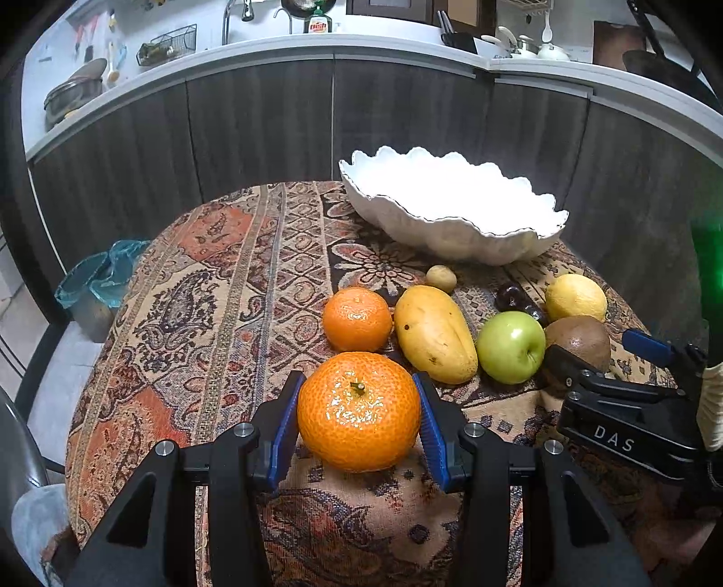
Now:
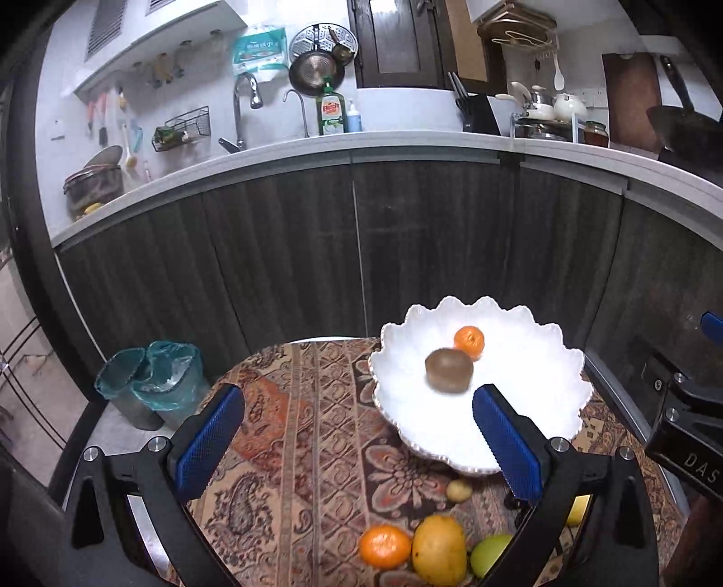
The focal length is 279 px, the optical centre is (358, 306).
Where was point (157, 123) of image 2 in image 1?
[143, 40]
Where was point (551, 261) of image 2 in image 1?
[520, 160]
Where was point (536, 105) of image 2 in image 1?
[520, 50]
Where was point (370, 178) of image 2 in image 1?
[350, 73]
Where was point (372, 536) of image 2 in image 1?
[341, 298]
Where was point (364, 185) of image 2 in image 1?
[344, 78]
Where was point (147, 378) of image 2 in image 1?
[108, 277]
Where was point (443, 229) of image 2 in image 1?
[415, 126]
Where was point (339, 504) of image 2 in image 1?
[299, 289]
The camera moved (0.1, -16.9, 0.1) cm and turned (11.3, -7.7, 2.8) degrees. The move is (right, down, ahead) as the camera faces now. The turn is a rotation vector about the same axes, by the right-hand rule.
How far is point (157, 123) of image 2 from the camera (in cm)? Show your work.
Same point in image 1: (143, 40)
Lens distortion: too large to triangulate
Estimated depth ≈ 85.8 cm
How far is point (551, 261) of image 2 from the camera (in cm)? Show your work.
Same point in image 1: (520, 160)
Lens distortion: too large to triangulate
Estimated depth ≈ 52.7 cm
